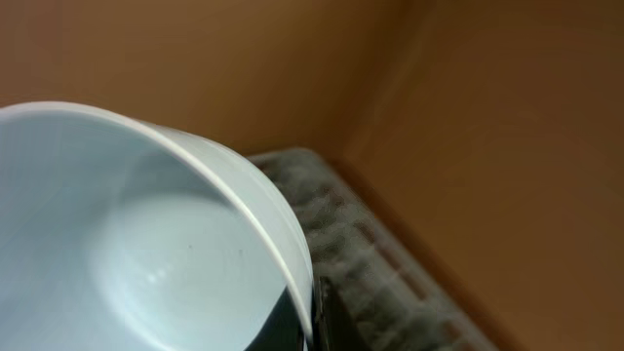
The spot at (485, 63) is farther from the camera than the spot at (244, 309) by 15.2 inches.
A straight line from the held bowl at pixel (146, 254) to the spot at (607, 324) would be 25.4 inches long.
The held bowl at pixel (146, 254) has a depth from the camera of 5.4 inches.
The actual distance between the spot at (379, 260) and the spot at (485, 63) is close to 14.4 inches.
